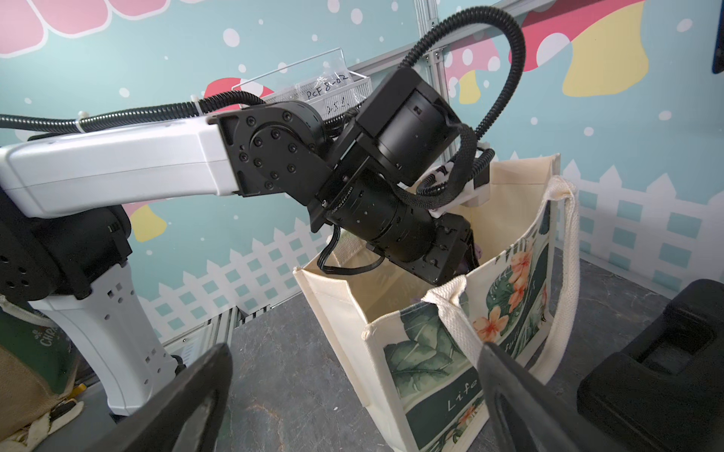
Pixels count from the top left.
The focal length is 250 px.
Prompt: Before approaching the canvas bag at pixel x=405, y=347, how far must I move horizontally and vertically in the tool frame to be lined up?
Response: 38 millimeters right, then 87 millimeters down.

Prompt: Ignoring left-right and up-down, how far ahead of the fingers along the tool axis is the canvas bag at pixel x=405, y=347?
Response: Around 75 millimeters.

